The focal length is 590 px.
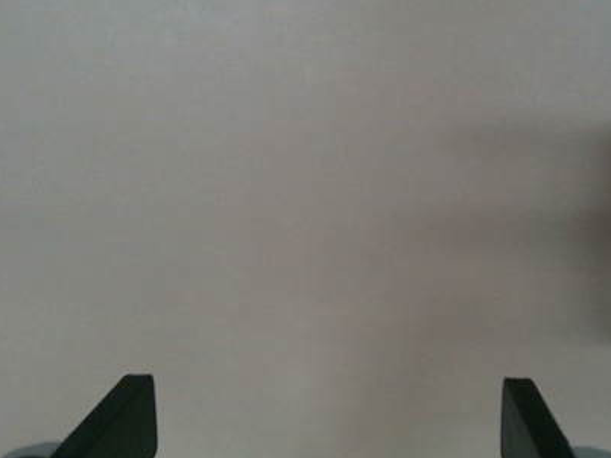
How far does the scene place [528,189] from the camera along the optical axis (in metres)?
0.60

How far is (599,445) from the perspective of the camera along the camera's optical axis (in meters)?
0.68

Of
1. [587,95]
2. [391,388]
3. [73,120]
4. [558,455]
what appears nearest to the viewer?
[558,455]

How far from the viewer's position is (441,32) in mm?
567

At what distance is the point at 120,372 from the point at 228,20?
41.4 cm

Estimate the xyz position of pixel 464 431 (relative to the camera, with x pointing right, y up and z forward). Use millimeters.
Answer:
(187, -236, 690)

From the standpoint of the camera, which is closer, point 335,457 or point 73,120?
point 73,120

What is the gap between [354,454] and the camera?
0.71m

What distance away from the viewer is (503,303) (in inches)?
25.21

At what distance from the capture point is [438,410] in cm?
68.5

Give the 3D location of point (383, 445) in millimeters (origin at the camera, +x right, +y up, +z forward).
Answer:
(94, -253, 705)

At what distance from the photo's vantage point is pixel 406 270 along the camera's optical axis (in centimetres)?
64.1

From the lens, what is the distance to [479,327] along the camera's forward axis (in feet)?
2.14

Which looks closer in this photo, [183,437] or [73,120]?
[73,120]

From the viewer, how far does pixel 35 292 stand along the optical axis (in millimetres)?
695

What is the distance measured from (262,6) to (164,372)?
0.42 metres

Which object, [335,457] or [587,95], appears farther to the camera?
[335,457]

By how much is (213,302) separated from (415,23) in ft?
1.21

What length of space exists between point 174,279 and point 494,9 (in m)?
0.44

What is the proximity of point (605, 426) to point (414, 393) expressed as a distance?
0.23 metres

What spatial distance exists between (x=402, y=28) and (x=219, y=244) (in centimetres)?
29.9

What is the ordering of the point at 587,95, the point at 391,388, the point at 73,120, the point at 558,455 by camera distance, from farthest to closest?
1. the point at 391,388
2. the point at 73,120
3. the point at 587,95
4. the point at 558,455

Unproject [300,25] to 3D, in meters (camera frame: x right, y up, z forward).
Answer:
(-0.005, 0.204, 0.581)
